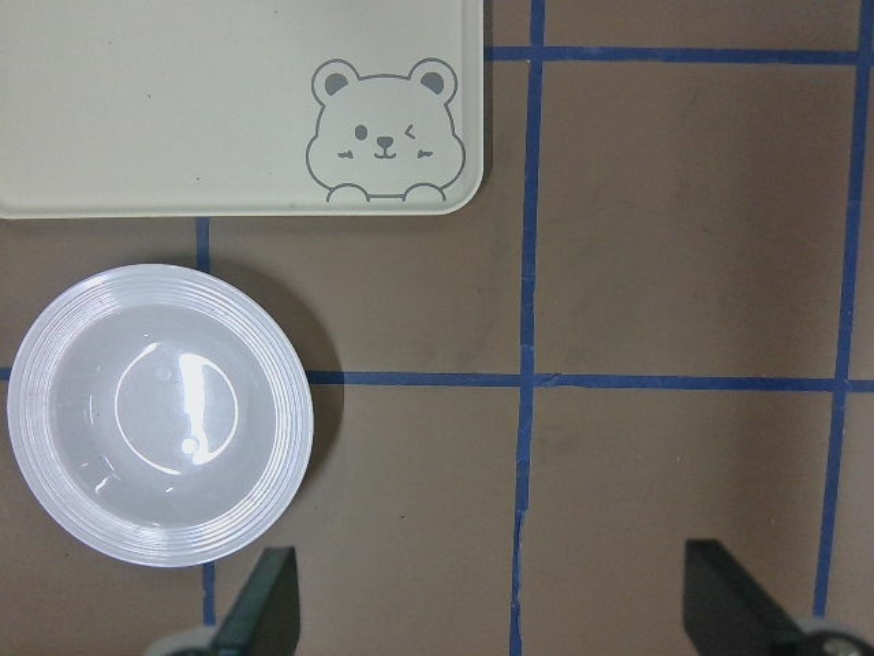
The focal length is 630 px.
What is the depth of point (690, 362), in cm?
47.9
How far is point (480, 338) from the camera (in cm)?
47.9
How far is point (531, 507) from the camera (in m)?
0.49
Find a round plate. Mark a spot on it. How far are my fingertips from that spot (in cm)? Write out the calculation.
Where the fingertips would meet: at (487, 561), depth ≈ 16.0 cm
Round plate: at (161, 403), depth ≈ 48.2 cm
Forward = object depth - fingertip depth = 48.2 - 16.0 = 32.2 cm
Right of the fingertips ≈ -22.8 cm
Down from the fingertips ≈ 0.1 cm
Distance = √(forward² + right² + down²) = √(32.2² + (-22.8)² + 0.1²) = 39.5 cm
